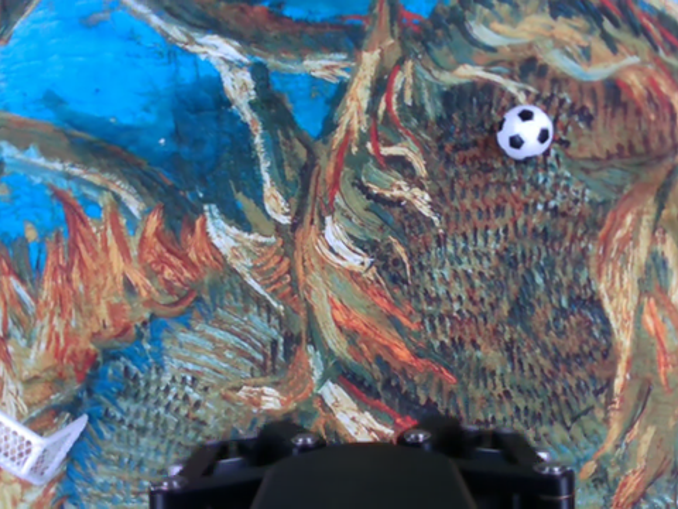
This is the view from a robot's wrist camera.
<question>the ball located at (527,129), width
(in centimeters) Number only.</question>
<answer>3.6</answer>
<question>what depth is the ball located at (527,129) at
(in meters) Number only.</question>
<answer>0.416</answer>
